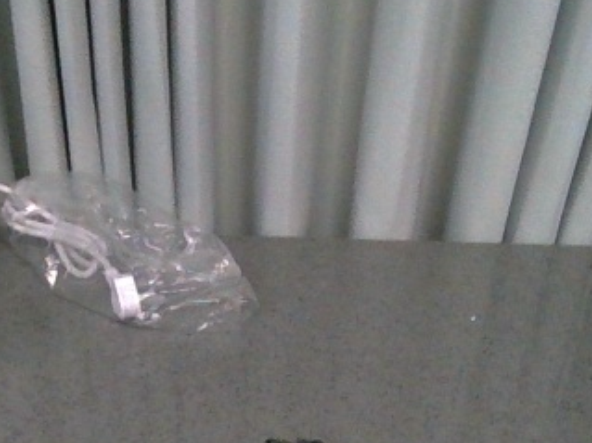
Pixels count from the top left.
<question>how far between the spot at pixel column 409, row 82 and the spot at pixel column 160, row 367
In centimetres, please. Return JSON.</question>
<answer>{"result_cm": 32.7}</answer>
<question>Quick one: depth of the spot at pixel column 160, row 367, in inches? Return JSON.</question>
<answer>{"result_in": 19.8}</answer>
